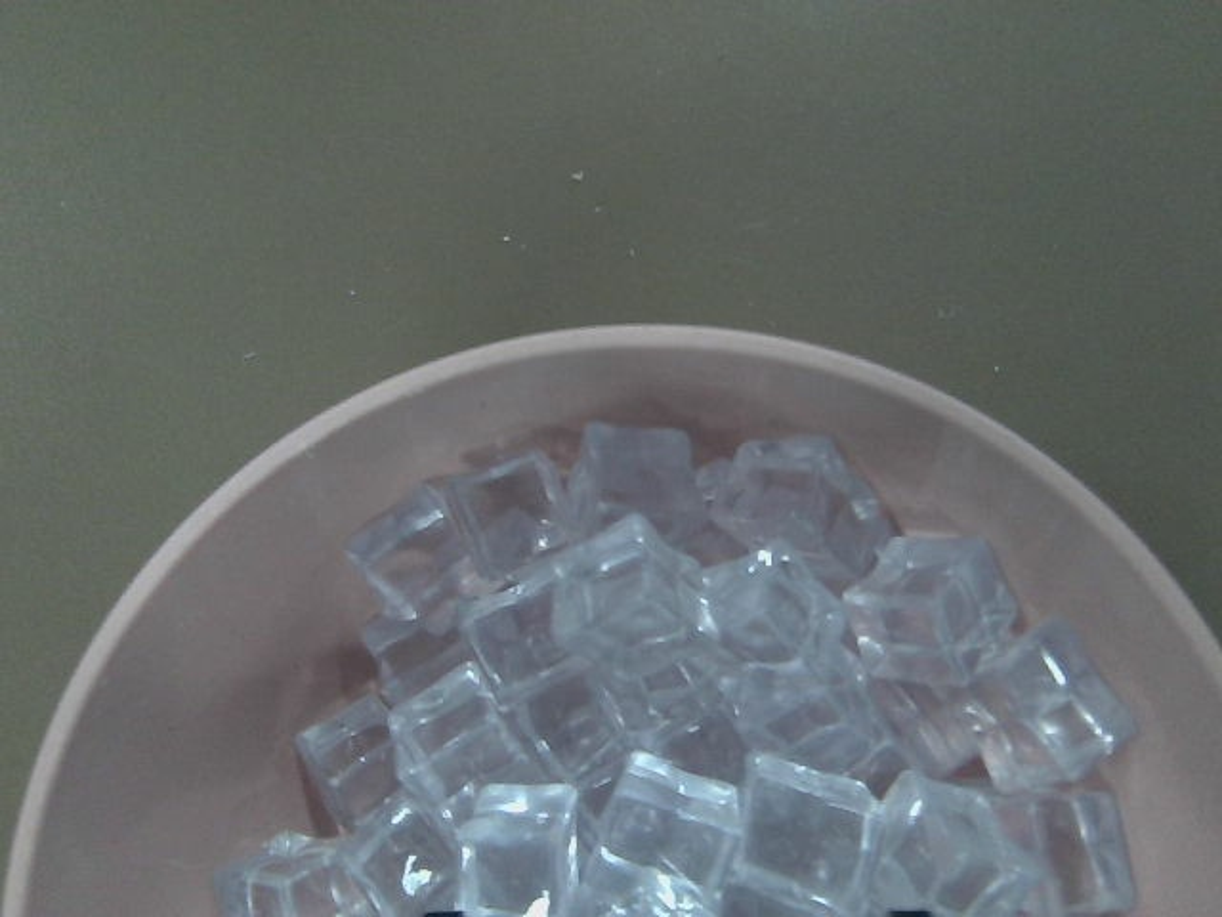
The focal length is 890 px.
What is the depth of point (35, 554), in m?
0.236
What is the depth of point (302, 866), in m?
0.184
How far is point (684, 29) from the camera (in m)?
0.238
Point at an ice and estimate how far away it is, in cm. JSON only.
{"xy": [936, 606], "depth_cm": 16.9}
